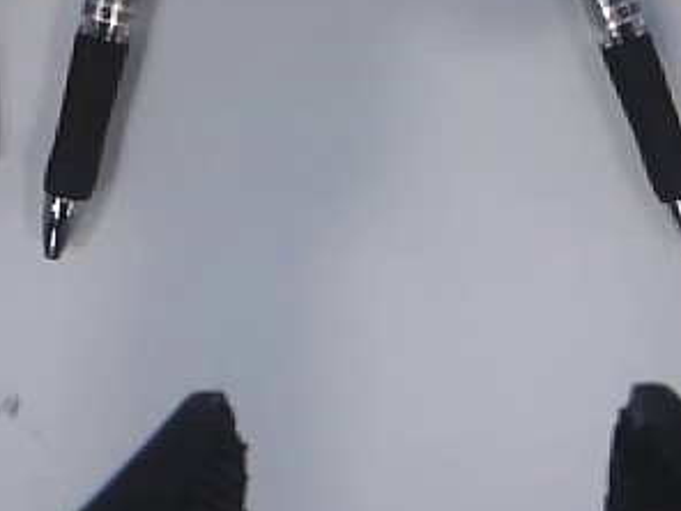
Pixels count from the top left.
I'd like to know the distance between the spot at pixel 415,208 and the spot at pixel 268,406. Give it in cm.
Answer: Best guess: 6 cm.
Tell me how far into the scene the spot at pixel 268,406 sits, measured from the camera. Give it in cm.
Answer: It's roughly 29 cm from the lens.
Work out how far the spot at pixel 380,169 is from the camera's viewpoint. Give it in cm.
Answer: That's 27 cm.
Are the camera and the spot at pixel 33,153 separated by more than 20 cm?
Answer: Yes.
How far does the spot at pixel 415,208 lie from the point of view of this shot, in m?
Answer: 0.27 m from the camera.
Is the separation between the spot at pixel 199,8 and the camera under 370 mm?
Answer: Yes.
